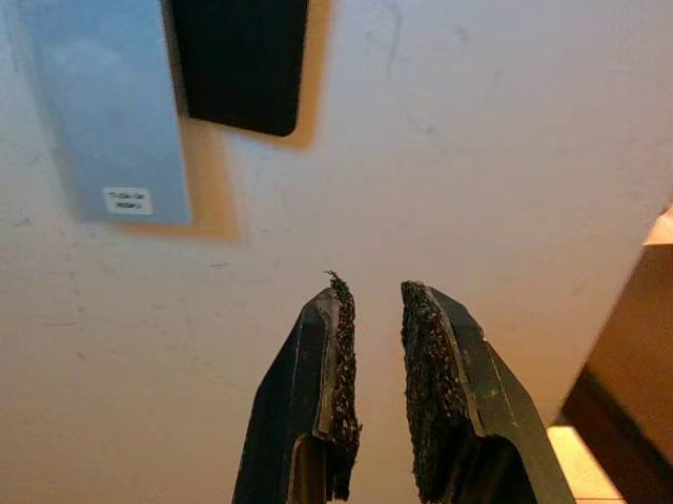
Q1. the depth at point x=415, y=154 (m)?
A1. I'd say 0.189 m.

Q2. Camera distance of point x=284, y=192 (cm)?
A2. Roughly 19.6 cm from the viewpoint.

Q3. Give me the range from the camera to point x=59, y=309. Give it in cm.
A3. I'd estimate 22.8 cm.

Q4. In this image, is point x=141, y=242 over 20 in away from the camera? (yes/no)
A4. No

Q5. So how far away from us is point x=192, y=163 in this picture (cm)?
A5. Around 18.4 cm.

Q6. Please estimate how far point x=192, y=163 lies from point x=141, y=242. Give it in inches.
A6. Around 2.1 in.

